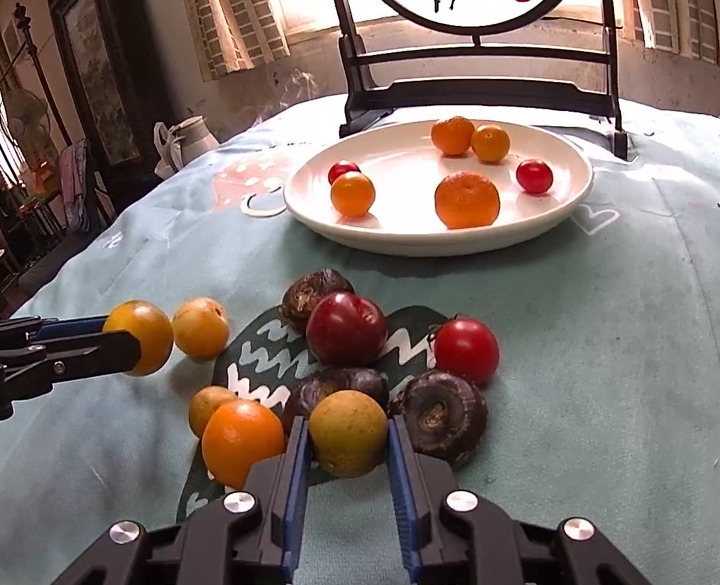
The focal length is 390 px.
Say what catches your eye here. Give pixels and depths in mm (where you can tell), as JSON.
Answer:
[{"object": "red plum", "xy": [347, 329], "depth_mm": 181}, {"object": "tomato", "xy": [466, 351], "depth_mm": 163}, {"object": "small yellow-brown fruit", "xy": [347, 440], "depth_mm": 106}, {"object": "white plate", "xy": [514, 218]}, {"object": "dark chair", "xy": [482, 77]}]

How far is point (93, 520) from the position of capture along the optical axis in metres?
0.146

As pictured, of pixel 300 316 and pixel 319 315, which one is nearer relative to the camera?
pixel 319 315

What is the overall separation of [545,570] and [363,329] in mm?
135

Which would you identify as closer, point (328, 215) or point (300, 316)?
point (300, 316)

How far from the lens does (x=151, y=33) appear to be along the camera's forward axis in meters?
1.189

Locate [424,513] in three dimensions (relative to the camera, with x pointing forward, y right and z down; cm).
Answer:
(7.4, 1.4, 4.7)

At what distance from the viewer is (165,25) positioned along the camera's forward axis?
3.846 feet

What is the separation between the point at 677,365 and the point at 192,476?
0.816 feet

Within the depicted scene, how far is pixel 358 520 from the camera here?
0.442 ft

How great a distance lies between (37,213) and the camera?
2.467 metres

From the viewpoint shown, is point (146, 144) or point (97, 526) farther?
point (146, 144)

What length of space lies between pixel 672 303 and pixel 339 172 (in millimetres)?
276

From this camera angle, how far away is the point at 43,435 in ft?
0.653

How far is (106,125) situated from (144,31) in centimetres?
48.1

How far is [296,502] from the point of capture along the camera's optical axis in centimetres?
8.1

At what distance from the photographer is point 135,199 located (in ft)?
5.277

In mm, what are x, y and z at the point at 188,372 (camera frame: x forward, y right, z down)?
(219, -106, 48)
